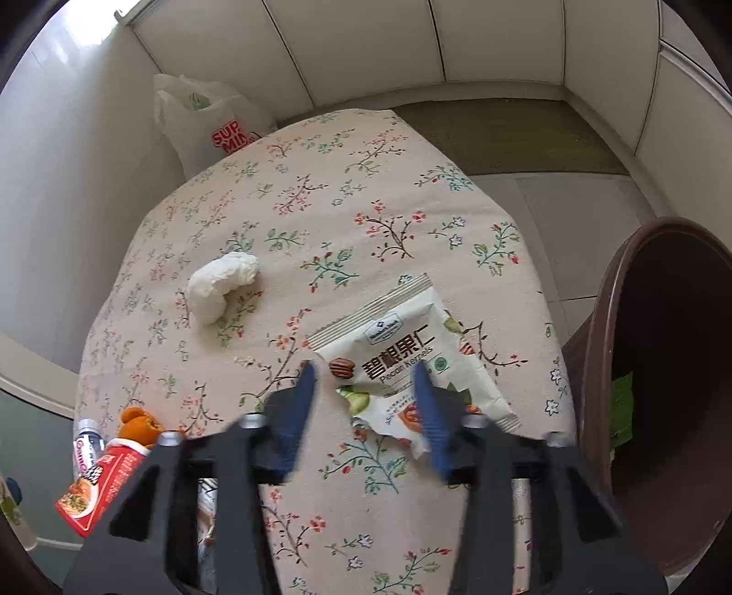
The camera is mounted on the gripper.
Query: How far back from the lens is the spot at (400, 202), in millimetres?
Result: 209 mm
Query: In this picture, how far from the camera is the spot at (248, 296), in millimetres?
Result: 212 mm
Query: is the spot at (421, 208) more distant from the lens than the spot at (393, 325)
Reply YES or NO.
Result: YES
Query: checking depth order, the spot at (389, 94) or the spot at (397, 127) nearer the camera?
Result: the spot at (397, 127)
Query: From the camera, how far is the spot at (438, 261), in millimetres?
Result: 180 mm
